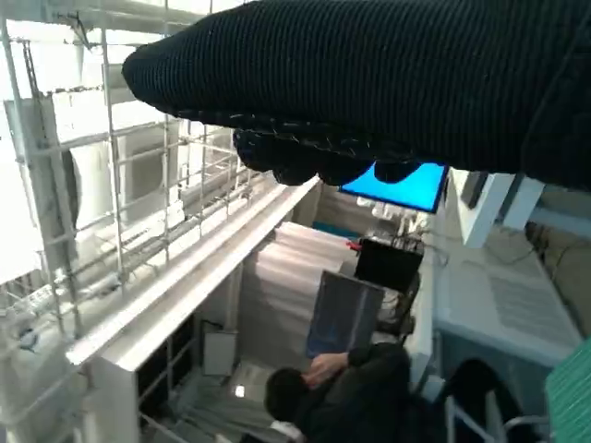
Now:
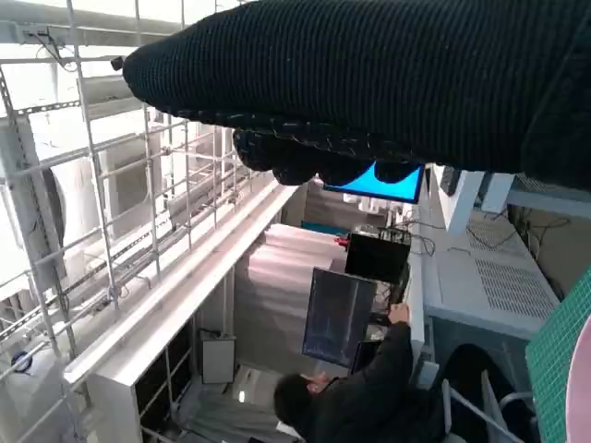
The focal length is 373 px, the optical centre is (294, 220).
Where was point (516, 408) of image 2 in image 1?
[522, 432]
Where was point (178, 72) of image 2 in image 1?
on the gripper
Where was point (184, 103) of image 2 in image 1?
on the gripper
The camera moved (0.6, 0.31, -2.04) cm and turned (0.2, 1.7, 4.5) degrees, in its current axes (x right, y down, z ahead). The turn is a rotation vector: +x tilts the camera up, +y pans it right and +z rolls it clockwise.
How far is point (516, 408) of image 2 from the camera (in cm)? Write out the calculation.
Match in image 1: (522, 432)
Lens distortion: small
With the camera's turn undone = (522, 432) rotated by (-0.2, -1.7, -4.5) degrees = (523, 412)
Disparity in x = 523 - 516 = 7 px, too small to triangulate
Depth by eye ≈ 137.5 cm
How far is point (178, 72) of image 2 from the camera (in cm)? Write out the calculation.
Match in image 1: it moves with the camera, so can't triangulate
Depth by eye ≈ 7.2 cm
